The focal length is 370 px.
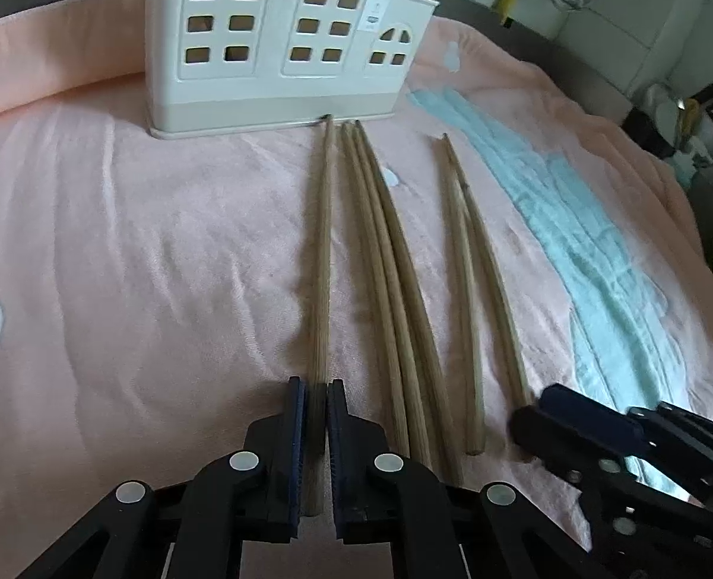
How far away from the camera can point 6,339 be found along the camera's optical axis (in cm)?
9.2

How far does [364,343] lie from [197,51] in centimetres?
17.2

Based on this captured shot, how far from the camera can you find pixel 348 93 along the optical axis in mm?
229

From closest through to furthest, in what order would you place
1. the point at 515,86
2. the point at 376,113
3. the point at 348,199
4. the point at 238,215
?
the point at 238,215 → the point at 348,199 → the point at 376,113 → the point at 515,86

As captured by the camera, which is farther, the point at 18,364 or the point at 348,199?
the point at 348,199

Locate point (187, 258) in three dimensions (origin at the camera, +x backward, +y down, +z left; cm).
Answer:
(-14.1, -1.3, 7.0)

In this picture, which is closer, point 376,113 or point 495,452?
point 495,452

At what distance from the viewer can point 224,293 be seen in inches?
5.38

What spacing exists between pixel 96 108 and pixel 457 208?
0.253 metres

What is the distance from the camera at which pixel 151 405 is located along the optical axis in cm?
10.3

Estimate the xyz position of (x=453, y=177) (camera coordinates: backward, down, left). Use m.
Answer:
(-0.241, -0.077, -0.069)

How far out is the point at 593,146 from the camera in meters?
0.404

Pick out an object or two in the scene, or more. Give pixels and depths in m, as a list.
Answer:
- holder (288, 28): 0.165 m

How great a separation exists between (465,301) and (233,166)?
139 millimetres

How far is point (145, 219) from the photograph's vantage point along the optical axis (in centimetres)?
14.5

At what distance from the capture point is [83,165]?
152 mm

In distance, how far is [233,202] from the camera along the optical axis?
0.167 m

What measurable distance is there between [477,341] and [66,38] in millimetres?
330
